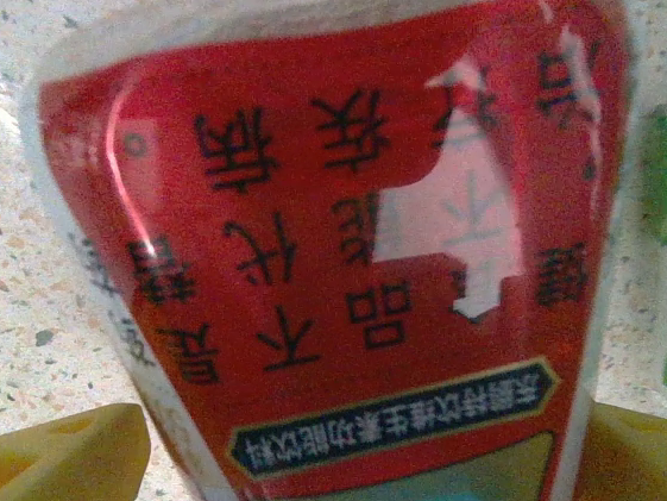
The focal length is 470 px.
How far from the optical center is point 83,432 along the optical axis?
76mm

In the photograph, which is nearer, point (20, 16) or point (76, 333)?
point (20, 16)

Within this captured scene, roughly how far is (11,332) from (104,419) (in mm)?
47

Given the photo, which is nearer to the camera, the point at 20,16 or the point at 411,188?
the point at 411,188

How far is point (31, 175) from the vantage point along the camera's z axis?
9.8 centimetres

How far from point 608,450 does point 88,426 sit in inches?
3.44

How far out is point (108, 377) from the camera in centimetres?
11.8

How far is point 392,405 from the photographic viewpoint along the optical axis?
0.062 metres

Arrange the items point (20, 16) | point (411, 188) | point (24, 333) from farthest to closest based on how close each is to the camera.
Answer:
1. point (24, 333)
2. point (20, 16)
3. point (411, 188)

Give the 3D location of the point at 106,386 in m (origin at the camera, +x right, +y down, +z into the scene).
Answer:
(-0.057, 0.034, 0.118)

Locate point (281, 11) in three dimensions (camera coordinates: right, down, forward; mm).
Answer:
(-10, -46, 90)

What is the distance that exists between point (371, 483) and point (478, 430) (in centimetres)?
1.7

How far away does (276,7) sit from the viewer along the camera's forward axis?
90mm

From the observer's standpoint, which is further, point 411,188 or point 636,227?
point 636,227

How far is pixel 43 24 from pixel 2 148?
0.026m

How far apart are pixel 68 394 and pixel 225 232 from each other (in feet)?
0.302

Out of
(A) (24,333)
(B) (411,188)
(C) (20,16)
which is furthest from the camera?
(A) (24,333)

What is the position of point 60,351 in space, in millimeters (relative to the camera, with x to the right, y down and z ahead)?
(-66, 25, 114)

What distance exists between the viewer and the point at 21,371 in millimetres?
114

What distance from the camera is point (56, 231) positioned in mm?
103

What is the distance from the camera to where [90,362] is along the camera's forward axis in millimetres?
116

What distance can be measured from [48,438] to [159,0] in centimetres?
8.0

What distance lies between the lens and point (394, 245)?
0.184 feet
